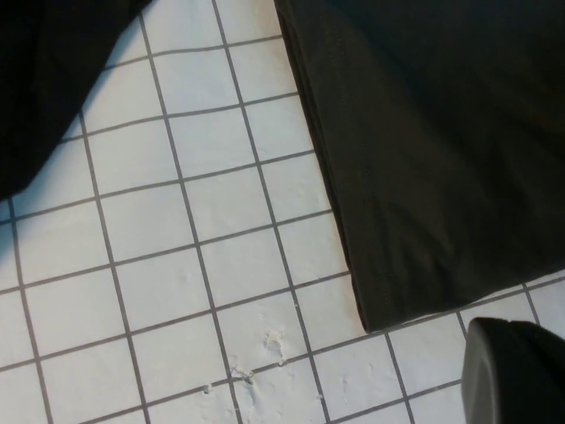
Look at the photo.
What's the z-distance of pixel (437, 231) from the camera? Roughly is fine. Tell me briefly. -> In this image, the depth of pixel (437, 231) is roughly 0.32 meters.
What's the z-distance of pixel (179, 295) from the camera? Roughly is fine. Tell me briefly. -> In this image, the depth of pixel (179, 295) is roughly 0.30 meters.
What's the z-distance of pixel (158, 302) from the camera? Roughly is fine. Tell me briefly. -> In this image, the depth of pixel (158, 302) is roughly 0.30 meters.
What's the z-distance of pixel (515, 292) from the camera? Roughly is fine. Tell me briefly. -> In this image, the depth of pixel (515, 292) is roughly 0.33 meters.
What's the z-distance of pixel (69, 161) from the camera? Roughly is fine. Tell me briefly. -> In this image, the depth of pixel (69, 161) is roughly 0.31 meters.
